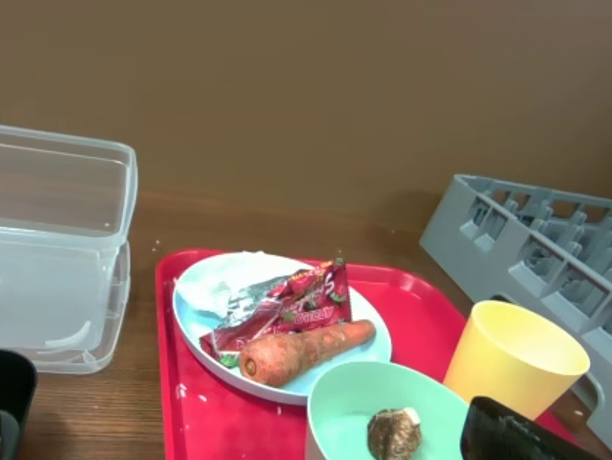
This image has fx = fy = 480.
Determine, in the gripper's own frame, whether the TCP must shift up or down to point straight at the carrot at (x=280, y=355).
down
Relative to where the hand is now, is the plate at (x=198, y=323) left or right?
left
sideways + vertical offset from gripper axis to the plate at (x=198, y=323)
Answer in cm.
left by 2.9 centimeters / down by 13.3 centimeters
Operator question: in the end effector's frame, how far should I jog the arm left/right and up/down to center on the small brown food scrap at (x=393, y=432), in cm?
right by 9.6 centimeters / down by 15.5 centimeters
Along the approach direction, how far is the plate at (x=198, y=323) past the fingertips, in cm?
22.9 centimeters
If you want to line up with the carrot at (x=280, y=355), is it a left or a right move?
right
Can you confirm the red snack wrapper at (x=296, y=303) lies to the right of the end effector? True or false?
true
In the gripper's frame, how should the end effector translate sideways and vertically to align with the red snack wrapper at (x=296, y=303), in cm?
right by 4.6 centimeters / down by 12.6 centimeters
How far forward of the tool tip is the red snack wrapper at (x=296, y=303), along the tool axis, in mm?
244 millimeters
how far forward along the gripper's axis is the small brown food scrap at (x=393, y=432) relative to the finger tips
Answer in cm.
14.3 centimeters
